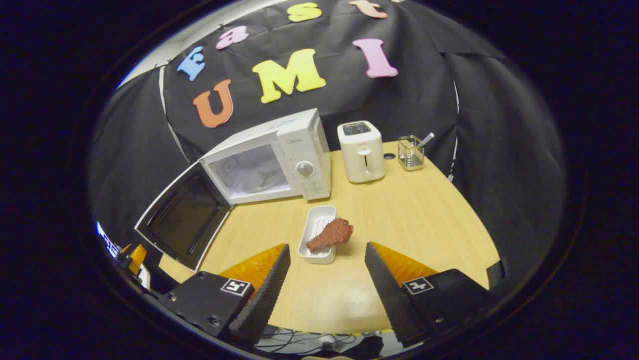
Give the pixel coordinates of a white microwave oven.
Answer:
[299, 150]

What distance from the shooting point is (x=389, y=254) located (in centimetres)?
11.4

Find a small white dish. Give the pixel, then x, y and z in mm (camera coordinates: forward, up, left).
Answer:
(312,232), at (375, -135, 25)

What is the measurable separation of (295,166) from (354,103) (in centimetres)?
55.9

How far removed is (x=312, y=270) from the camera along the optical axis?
0.987ft

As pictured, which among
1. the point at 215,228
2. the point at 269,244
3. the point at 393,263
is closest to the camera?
the point at 393,263

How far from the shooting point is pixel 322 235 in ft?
0.993

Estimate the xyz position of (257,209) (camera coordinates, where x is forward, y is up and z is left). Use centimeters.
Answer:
(53.5, -10.4, 23.3)

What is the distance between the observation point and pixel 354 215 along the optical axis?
41.3 centimetres

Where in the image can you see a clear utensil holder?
[411,151]

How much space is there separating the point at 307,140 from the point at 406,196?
325 millimetres

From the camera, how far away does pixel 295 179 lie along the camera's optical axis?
434 mm

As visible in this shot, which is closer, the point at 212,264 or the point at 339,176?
the point at 212,264

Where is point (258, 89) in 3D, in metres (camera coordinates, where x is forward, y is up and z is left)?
(0.677, 0.595, 0.351)

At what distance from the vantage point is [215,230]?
0.463 m

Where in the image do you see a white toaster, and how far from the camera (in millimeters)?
[362, 150], 439 millimeters

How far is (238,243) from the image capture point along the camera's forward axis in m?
0.411

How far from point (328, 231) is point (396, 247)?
15.9 centimetres

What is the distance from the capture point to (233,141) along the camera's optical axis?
1.545 ft

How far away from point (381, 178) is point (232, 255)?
0.556m

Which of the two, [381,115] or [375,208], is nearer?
[375,208]
